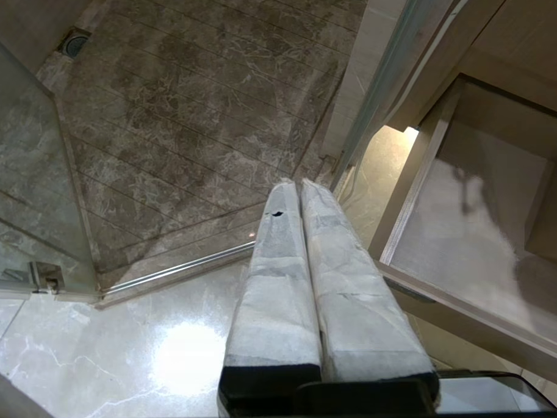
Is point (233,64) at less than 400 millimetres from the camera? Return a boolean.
false
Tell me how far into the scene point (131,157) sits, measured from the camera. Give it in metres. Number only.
0.937
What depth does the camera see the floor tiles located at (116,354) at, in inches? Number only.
33.2
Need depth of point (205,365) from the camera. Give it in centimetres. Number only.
84.9
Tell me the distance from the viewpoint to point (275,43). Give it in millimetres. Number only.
1030
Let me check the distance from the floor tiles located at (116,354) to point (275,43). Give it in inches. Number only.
33.0
